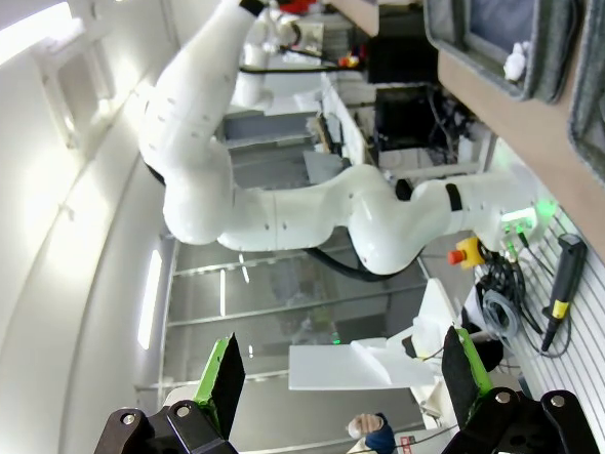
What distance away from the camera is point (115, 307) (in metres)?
2.486

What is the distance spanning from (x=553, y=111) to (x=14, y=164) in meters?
2.185

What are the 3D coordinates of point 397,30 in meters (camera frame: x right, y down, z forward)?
(0.436, -0.925, 1.559)

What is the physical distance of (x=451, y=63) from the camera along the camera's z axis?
26.31 inches

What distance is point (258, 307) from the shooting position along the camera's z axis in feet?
10.450

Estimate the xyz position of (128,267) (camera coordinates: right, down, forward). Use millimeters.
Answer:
(-1408, 320, 2820)

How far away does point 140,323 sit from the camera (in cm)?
282.2

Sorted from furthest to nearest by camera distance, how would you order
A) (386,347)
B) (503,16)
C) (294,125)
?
(294,125)
(386,347)
(503,16)

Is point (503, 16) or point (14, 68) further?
point (14, 68)

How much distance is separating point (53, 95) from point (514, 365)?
2871 millimetres

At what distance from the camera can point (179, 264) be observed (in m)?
3.516

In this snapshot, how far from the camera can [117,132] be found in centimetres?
282.9

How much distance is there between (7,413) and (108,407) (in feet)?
3.194

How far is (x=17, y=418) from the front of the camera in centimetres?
125.2

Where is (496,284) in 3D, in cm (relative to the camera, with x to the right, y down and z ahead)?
(46.5, 13.4, 81.2)

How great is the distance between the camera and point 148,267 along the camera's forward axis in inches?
125.81

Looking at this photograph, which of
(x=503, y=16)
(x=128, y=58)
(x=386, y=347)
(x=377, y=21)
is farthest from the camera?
(x=128, y=58)

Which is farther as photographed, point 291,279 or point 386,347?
point 291,279

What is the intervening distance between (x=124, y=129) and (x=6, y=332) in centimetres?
211.1

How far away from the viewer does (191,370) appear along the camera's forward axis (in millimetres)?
2755

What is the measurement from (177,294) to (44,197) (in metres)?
1.710

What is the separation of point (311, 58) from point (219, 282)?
218.2 cm

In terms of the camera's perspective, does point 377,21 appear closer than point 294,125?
Yes
